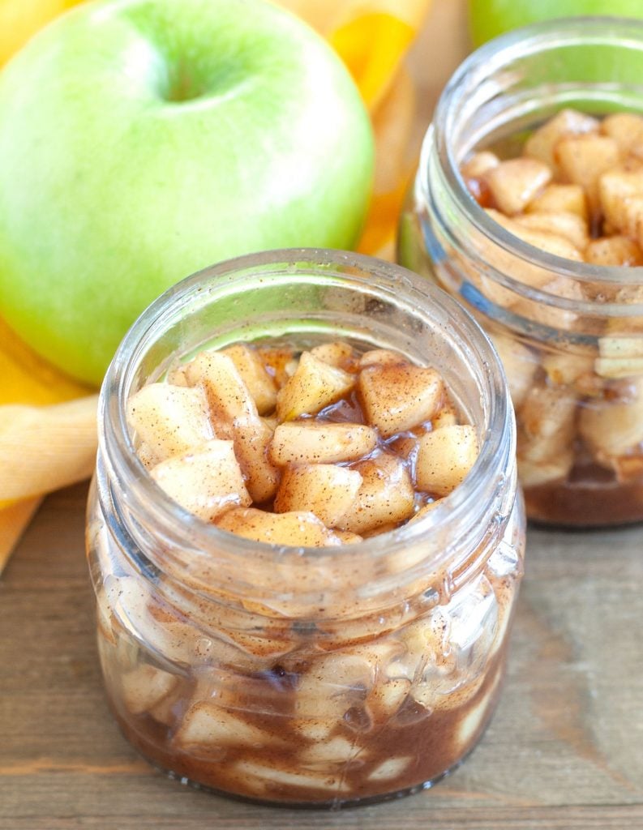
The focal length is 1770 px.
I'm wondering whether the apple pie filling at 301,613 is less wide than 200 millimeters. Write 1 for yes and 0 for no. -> 1
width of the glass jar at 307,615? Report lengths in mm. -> 74
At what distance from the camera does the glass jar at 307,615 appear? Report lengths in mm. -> 288
